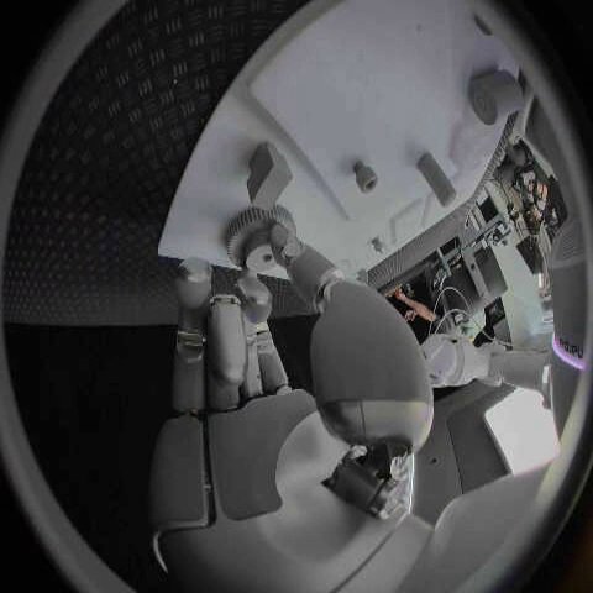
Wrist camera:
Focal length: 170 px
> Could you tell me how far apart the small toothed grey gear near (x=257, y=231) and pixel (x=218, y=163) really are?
5.0 centimeters
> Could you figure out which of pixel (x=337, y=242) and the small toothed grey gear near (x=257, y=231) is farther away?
pixel (x=337, y=242)
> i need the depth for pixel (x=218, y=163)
7.6 centimeters
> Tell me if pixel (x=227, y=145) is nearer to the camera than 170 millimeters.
yes
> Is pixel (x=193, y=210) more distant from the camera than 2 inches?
yes
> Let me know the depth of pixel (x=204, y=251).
13.2 centimeters
